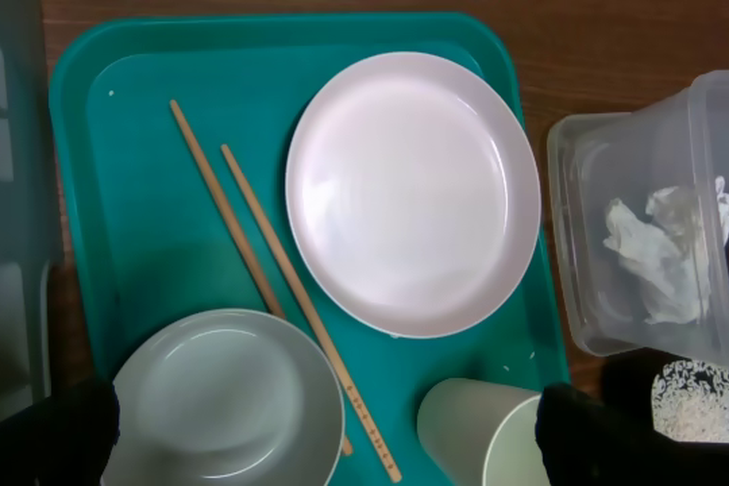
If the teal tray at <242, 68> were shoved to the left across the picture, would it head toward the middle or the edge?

the edge

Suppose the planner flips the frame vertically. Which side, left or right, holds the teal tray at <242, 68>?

left

